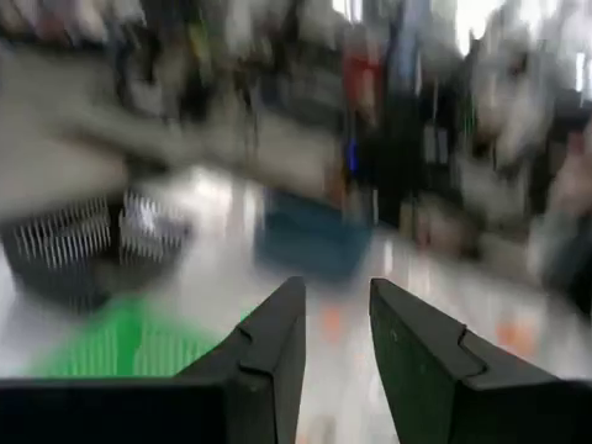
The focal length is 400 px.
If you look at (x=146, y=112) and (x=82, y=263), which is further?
(x=146, y=112)

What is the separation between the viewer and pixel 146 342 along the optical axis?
0.922 ft

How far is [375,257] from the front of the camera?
646mm

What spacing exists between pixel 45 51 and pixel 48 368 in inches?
223.60

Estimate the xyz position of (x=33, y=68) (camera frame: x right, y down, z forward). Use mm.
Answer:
(-2982, -1747, 4569)

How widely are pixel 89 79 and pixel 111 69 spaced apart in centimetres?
45.8

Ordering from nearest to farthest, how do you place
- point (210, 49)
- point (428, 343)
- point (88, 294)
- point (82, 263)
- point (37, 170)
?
point (428, 343) < point (88, 294) < point (82, 263) < point (37, 170) < point (210, 49)

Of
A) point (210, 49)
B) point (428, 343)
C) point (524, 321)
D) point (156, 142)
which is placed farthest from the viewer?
point (210, 49)

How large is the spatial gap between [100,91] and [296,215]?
4782mm

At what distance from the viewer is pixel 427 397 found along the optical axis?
2.72 inches

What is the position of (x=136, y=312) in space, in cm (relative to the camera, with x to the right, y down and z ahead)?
(-11.1, 6.3, 27.7)

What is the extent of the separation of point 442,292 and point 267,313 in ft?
1.877

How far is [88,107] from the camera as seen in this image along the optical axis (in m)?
3.947

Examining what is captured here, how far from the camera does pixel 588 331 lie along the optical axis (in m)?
0.630

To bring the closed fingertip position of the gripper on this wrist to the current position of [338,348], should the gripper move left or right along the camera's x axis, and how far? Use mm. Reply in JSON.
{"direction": "right", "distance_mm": 31}

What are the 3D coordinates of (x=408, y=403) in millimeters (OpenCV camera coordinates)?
(22, 36, 78)

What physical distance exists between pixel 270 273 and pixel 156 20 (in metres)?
4.487

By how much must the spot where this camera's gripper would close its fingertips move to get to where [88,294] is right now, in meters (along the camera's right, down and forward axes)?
(-0.177, 0.037, 0.209)

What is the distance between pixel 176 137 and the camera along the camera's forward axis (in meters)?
3.978

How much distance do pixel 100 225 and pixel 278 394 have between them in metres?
0.424

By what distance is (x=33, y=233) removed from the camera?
35.5 cm

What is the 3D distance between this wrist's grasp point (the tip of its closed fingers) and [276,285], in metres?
0.374

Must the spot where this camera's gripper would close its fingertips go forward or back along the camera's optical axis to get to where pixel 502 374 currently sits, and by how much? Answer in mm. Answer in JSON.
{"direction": "back", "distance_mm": 51}

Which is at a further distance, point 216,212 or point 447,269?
point 447,269

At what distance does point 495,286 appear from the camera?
0.682 meters

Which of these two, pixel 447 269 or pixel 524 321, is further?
pixel 447 269

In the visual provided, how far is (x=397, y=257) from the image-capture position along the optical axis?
2.205 ft
